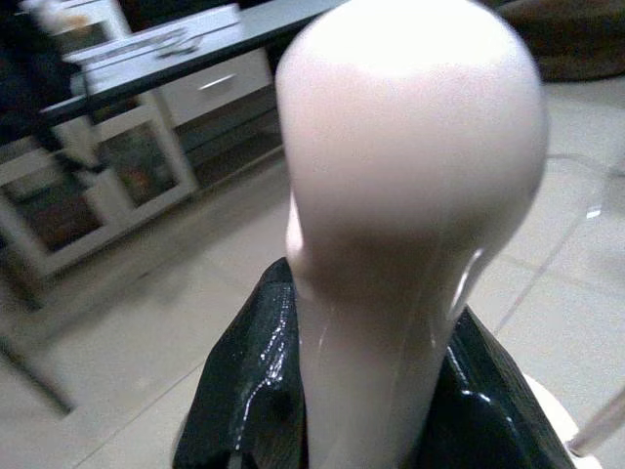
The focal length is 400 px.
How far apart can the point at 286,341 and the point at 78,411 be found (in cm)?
110.5

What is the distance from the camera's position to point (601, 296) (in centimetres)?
86.3

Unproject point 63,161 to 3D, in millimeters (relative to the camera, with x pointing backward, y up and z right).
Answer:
(-743, 134, -467)

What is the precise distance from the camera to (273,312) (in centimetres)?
6.4

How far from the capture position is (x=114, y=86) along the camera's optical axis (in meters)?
0.809

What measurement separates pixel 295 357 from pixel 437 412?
0.022 metres

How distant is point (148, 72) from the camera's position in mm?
830

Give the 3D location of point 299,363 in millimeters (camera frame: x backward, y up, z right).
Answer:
(-59, -19, -2)

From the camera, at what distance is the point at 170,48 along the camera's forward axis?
3.177 feet

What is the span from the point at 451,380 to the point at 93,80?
41.03 inches

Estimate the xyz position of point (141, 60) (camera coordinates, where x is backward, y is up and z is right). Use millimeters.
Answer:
(-939, 408, -408)

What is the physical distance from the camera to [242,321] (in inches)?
2.59

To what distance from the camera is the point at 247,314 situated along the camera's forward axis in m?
0.066

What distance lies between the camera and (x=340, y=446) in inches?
2.42

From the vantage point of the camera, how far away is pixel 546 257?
97.9 cm
